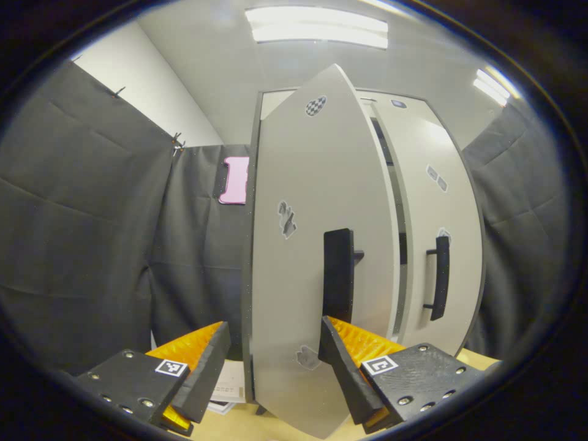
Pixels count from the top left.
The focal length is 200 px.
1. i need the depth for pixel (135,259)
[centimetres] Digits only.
69.5
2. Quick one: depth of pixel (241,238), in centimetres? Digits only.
89.4
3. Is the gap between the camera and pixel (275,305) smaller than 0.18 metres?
no
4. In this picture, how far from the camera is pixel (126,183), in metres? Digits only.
0.687
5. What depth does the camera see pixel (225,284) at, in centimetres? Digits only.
81.2
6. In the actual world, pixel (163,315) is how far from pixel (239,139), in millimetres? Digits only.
2823
